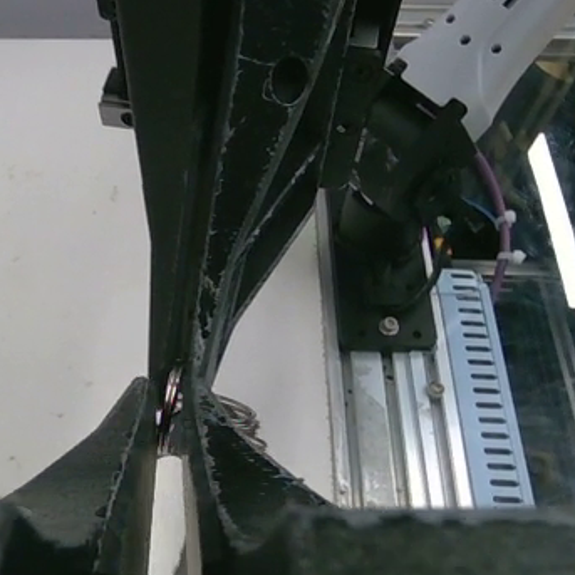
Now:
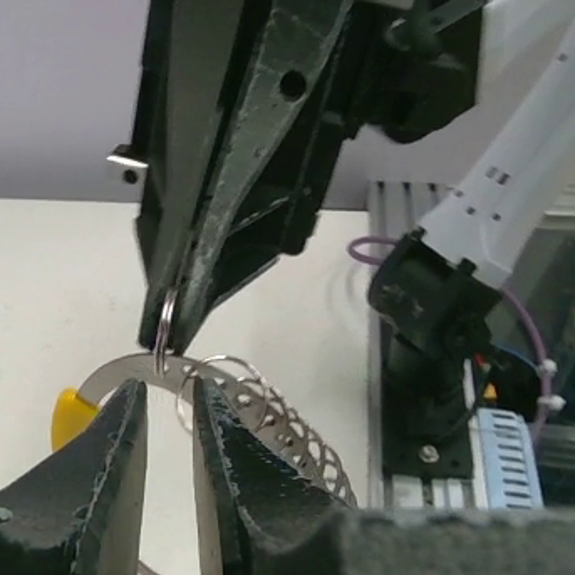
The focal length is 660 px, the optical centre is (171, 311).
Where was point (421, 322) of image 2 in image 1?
[395, 177]
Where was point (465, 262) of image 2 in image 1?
[454, 103]
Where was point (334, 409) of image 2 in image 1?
[282, 282]
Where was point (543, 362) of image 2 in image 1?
[503, 214]
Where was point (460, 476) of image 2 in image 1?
[422, 348]
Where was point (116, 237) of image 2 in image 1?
[5, 84]
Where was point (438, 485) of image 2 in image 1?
[399, 358]
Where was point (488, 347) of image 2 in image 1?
[458, 203]
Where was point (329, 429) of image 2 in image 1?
[279, 306]
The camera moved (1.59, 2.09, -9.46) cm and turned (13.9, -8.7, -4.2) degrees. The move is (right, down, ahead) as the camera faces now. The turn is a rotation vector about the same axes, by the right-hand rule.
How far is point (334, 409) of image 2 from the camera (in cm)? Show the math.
In image 1: (282, 282)
Lens distortion: small
Corrected for the turn = (282, 282) rotated by (-13.9, 8.7, 4.2) degrees = (388, 459)
Parallax in x = 388 - 334 = 54 px
Pixels from centre = 388 - 171 = 217 px
Depth = (focal length · move right - pixels from centre · move ahead) / parallax = (660 · 1.59 - 217 · (-9.46)) / 54 = (1049.4 - (-2052.82)) / 54 = 3102.22 / 54 = 57.4 cm
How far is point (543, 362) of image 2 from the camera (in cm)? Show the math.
In image 1: (503, 214)
Lens distortion: small
Corrected for the turn = (503, 214) rotated by (-13.9, 8.7, 4.2) degrees = (640, 404)
Parallax in x = 640 - 543 = 97 px
Pixels from centre = 640 - 171 = 469 px
Depth = (focal length · move right - pixels from centre · move ahead) / parallax = (660 · 1.59 - 469 · (-9.46)) / 97 = (1049.4 - (-4436.74)) / 97 = 5486.14 / 97 = 56.6 cm
